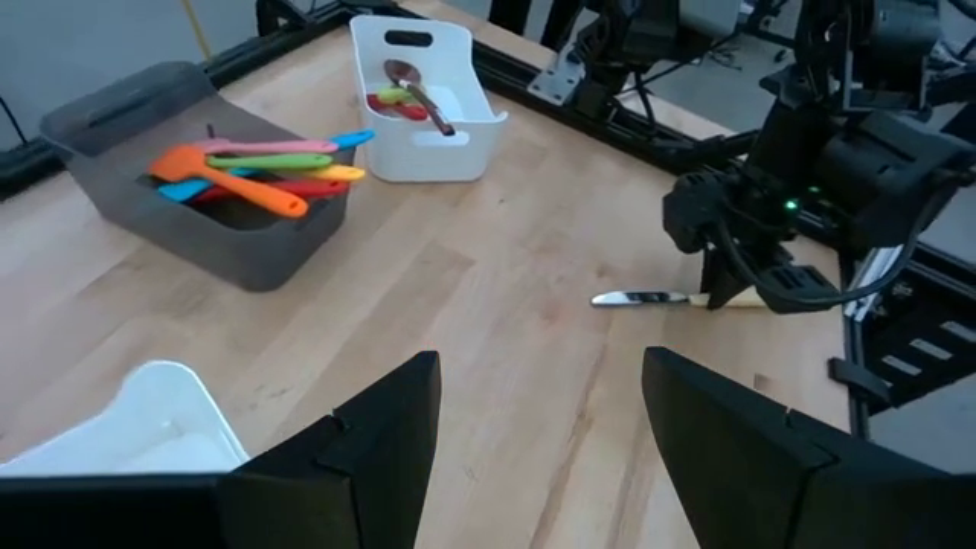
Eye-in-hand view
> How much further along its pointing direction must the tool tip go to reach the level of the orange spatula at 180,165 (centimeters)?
In the gripper's forward direction, the gap from the tips to the orange spatula at 180,165 measures 33.4 cm.
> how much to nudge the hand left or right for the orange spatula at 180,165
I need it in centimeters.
The side offset from the fingertips to the orange spatula at 180,165 works out to 28.1 cm to the left.
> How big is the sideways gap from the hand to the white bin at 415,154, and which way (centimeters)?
Compared with the fingertips, the white bin at 415,154 sits off to the side by 8.7 cm to the left.
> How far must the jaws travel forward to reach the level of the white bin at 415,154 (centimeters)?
The white bin at 415,154 lies ahead of the gripper tips, along the gripper axis, by 39.9 cm.
